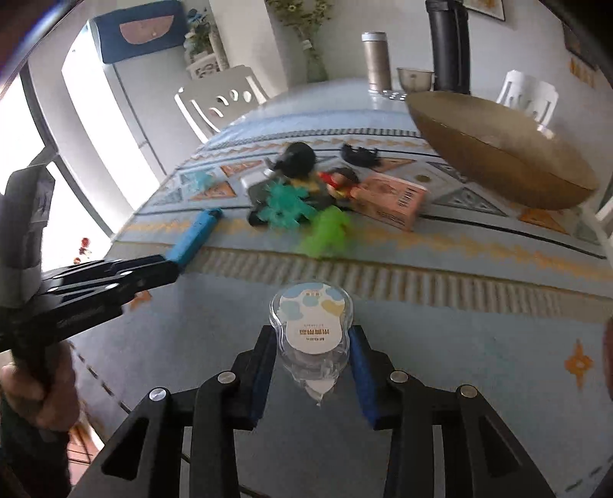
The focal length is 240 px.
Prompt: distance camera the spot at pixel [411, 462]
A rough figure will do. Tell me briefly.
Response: The range from the camera to the spot at pixel [411, 462] is 4 cm.

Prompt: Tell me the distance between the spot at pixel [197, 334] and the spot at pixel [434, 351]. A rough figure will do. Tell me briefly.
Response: Straight-line distance, the spot at pixel [197, 334] to the spot at pixel [434, 351]: 16 cm.

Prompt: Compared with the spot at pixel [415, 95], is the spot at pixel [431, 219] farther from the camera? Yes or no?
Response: no

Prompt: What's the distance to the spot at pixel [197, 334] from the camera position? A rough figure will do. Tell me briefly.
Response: The spot at pixel [197, 334] is at a depth of 16 cm.

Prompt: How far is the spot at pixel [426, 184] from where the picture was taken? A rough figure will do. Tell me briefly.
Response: The spot at pixel [426, 184] is at a depth of 21 cm.

